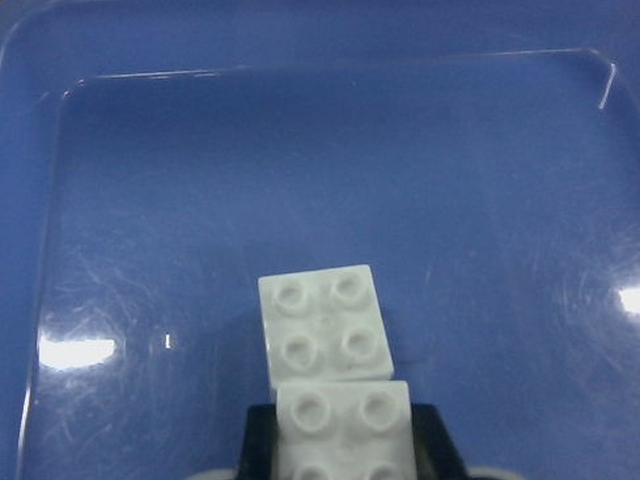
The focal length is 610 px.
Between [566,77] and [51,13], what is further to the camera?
[566,77]

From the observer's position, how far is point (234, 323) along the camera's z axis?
0.182m

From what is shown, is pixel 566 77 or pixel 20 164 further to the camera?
pixel 566 77

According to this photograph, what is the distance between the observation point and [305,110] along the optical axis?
0.227 meters

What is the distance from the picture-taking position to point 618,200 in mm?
214

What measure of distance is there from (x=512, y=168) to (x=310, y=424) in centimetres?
12.4

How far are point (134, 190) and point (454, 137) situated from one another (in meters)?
0.116

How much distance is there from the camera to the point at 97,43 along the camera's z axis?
218mm

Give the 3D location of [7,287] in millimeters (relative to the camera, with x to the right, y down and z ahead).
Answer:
(-90, 14, 172)

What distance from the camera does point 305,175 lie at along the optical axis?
0.694 feet

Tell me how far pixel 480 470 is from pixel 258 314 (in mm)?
74

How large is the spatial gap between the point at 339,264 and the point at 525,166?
79mm

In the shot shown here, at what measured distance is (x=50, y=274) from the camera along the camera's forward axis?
186 mm

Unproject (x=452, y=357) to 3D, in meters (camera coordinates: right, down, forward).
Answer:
(0.039, 0.035, 0.181)

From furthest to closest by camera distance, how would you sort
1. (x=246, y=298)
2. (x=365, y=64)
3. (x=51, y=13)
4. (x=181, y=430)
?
(x=365, y=64) > (x=51, y=13) > (x=246, y=298) > (x=181, y=430)

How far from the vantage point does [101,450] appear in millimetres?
161

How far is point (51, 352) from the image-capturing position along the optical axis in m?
0.174

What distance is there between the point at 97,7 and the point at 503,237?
0.528 feet

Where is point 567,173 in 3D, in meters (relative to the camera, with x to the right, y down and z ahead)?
(0.088, -0.024, 0.219)

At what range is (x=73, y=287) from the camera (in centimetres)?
18.5

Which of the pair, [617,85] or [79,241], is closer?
[79,241]

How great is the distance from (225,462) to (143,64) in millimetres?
147

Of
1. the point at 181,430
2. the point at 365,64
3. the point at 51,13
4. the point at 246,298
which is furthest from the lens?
the point at 365,64
